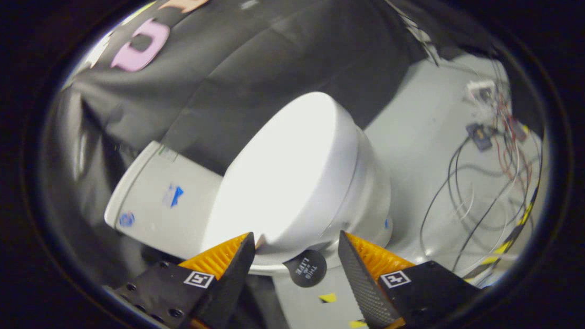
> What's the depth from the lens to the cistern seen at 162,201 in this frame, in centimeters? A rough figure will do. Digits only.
35
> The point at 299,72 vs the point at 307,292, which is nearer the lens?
point at 307,292
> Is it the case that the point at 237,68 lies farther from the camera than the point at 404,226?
Yes
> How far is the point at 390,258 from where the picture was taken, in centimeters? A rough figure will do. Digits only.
9
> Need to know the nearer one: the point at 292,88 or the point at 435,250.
point at 435,250
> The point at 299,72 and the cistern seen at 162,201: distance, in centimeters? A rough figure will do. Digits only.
65
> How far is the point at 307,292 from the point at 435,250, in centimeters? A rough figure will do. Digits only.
38
